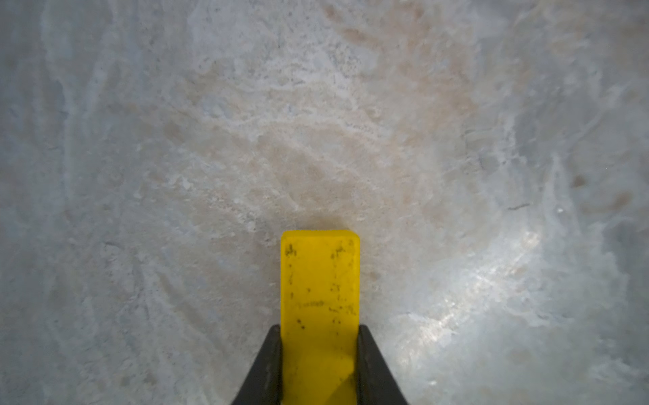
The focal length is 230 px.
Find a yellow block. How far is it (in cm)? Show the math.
Location: (321, 255)
Endpoints: (281, 317), (358, 317)
Size in pixels = 358 - 281 = 77 px
Real size ≈ 2.9 cm
Distance = focal length · real size / size in pixels = 230 · 2.9 / 77 = 8.7 cm
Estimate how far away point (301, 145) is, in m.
0.097
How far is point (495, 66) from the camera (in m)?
0.089
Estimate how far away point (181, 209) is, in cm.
10.3
